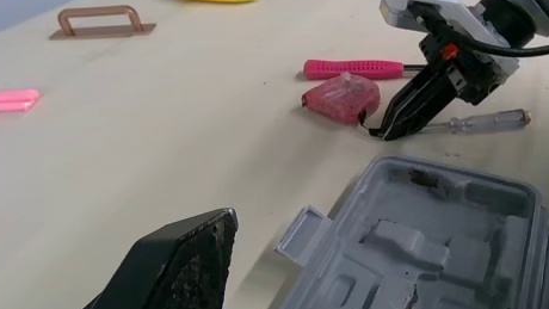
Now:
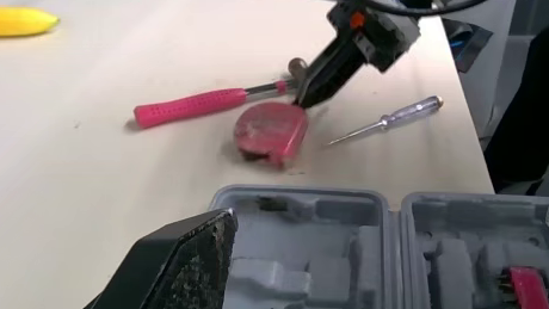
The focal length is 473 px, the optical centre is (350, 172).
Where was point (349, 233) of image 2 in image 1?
[495, 220]
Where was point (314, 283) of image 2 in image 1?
[451, 259]
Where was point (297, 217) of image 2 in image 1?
[446, 195]
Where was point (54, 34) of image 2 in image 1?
[258, 2]
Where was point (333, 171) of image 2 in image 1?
[489, 158]
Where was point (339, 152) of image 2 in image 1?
[499, 141]
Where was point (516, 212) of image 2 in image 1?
out of view
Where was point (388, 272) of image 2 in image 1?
[529, 265]
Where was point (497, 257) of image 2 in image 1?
out of view
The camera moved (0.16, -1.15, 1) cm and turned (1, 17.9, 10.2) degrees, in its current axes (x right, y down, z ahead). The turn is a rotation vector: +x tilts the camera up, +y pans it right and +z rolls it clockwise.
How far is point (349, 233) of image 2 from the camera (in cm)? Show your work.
Match in image 1: (495, 220)
Lens distortion: small
With the camera's turn undone = (495, 220) rotated by (-1, -17.9, -10.2) degrees = (350, 214)
Disparity in y = 214 - 233 = -19 px
Pixels from centre = 214 - 172 = 42 px
Depth = (focal length · move down - pixels from centre · move ahead) / disparity = (473 · (-1.15) - 42 · 1) / (-19) = (-543.95 - 42) / (-19) = -585.95 / (-19) = 30.8 cm
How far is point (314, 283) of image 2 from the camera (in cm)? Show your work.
Match in image 1: (451, 259)
Lens distortion: small
With the camera's turn undone = (451, 259) rotated by (-1, -17.9, -10.2) degrees = (317, 260)
Disparity in y = 260 - 283 = -23 px
Pixels from centre = 260 - 172 = 88 px
Depth = (focal length · move down - pixels from centre · move ahead) / disparity = (473 · (-1.15) - 88 · 1) / (-23) = (-543.95 - 88) / (-23) = -631.95 / (-23) = 27.5 cm
